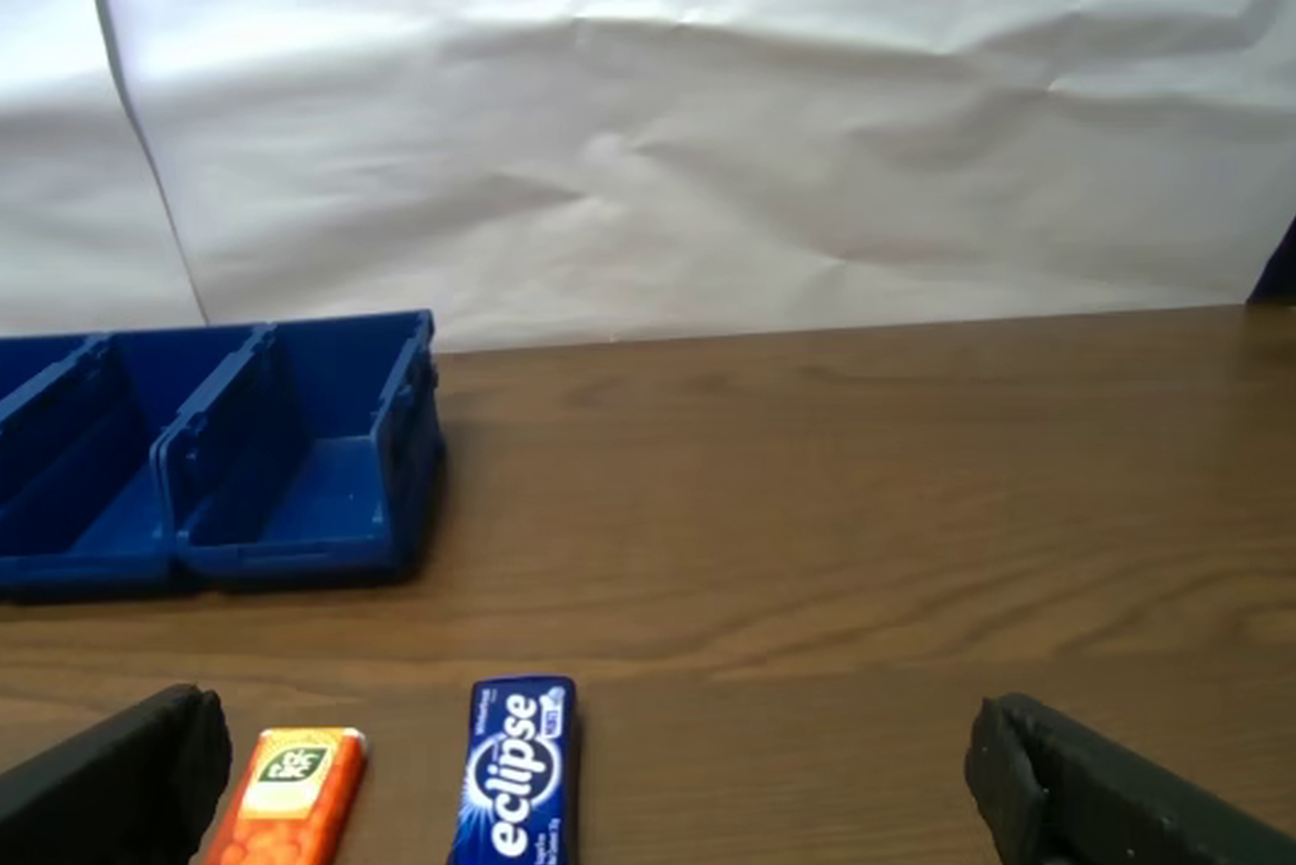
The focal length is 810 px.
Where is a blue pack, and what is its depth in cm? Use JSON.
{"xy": [515, 844], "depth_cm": 24.0}
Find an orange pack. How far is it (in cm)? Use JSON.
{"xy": [275, 844], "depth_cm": 25.1}
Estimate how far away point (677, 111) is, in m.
0.514
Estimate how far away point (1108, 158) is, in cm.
54.8
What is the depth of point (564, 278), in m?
0.571
